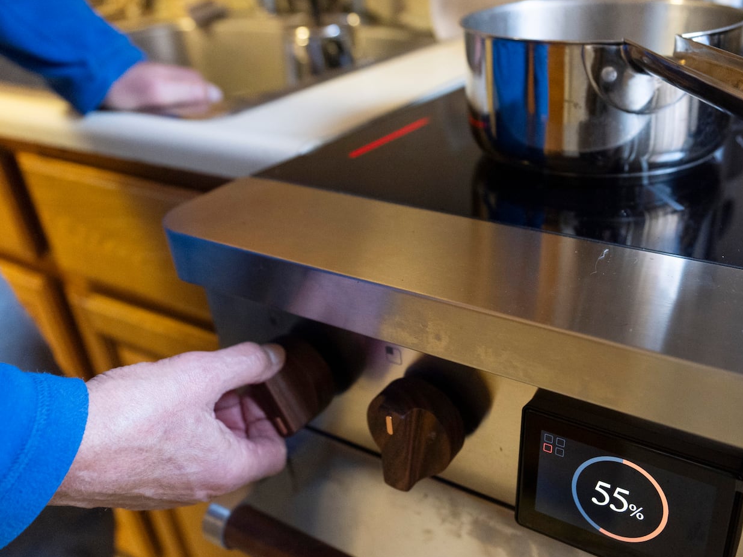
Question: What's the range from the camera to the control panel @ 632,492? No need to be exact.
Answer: Roughly 51 cm.

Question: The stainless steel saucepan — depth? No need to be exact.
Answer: Roughly 59 cm.

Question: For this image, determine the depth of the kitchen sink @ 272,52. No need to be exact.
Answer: Roughly 147 cm.

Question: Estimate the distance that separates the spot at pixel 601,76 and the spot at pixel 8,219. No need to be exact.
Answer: Roughly 81 cm.

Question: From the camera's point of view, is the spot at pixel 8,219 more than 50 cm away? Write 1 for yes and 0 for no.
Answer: 1

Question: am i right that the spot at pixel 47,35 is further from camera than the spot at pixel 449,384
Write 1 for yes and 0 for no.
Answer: 1

